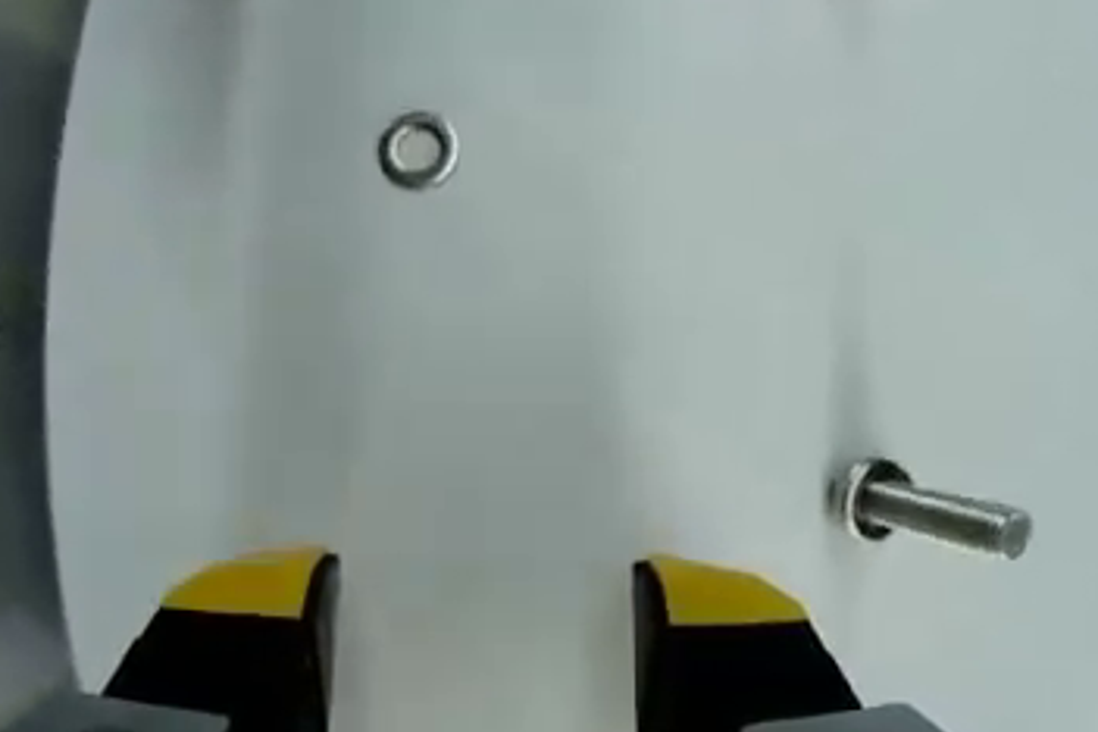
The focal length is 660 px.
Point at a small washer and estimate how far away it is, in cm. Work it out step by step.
Position in the image: (417, 148)
Endpoints: (380, 150), (458, 150)
Span in pixels = 458 − 380 = 78 px
True span ≈ 1.9 cm
Distance = focal length × true span / span in pixels = 660 × 1.9 / 78 = 16.1 cm
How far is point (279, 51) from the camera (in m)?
0.169
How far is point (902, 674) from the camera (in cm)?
12.4
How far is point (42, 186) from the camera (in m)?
0.216
